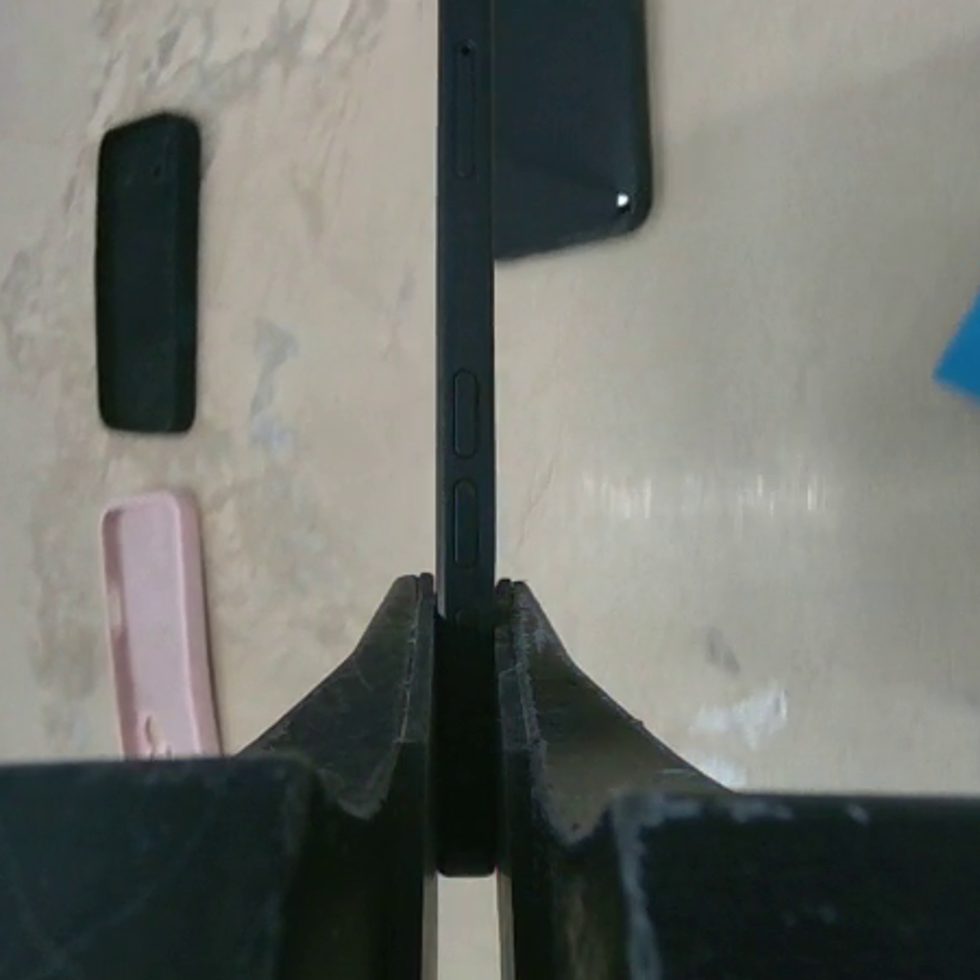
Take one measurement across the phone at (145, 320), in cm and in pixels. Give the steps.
Real span ~ 14.8 cm
Endpoints: (143, 432), (149, 118)
Apparent span = sqrt((149 - 143)**2 + (432 - 118)**2) = 314 px
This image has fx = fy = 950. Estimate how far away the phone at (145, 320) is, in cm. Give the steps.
Distance from the camera = focal length * real span / apparent span = 950 * 14.8 / 314 = 44.8 cm
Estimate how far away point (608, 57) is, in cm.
28.0
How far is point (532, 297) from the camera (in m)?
0.309
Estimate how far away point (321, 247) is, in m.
0.378
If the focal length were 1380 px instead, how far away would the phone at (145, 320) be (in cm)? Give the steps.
Distance from the camera = focal length * real span / apparent span = 1380 * 14.8 / 314 = 65.0 cm
